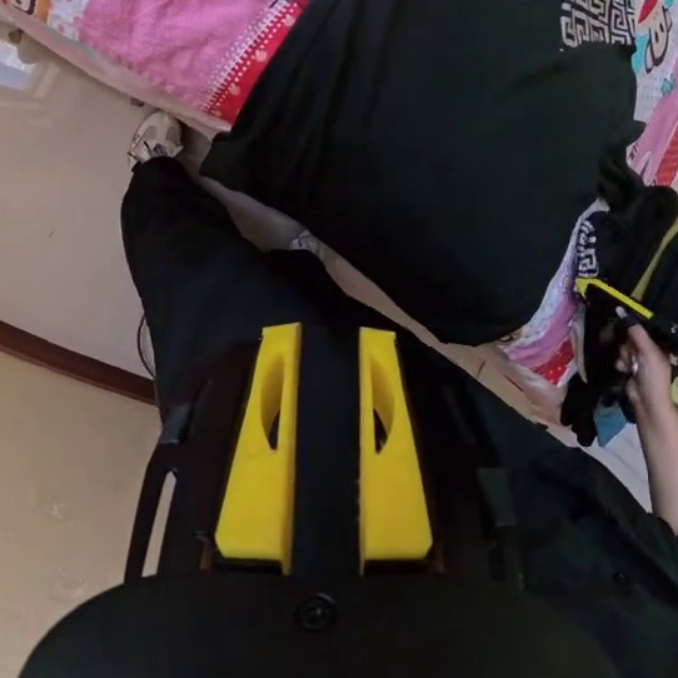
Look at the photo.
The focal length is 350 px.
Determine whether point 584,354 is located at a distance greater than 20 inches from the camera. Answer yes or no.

Yes

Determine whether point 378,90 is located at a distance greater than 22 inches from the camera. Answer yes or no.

No

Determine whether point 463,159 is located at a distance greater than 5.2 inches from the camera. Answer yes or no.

Yes

